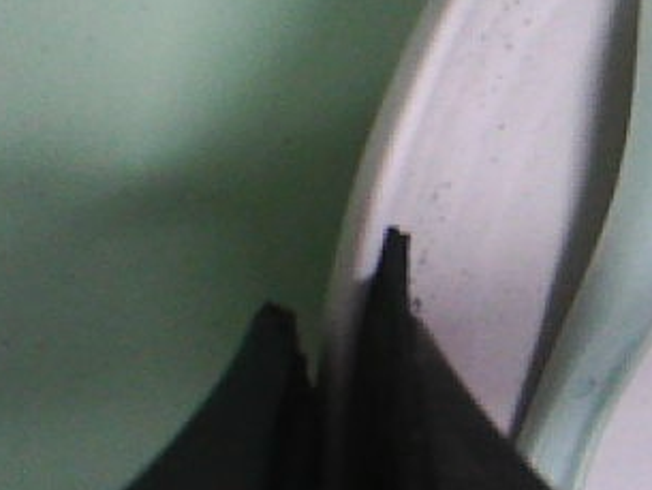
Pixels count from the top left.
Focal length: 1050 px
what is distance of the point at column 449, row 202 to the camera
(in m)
I'd estimate 0.153 m.
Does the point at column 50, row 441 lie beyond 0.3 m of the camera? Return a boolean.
false
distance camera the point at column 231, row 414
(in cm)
Approximately 9.7 cm.
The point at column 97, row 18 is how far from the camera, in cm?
I'd say 14.0 cm.
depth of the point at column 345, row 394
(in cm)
It's about 12.0 cm away.
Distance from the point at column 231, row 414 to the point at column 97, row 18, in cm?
Estimated: 6.7 cm.
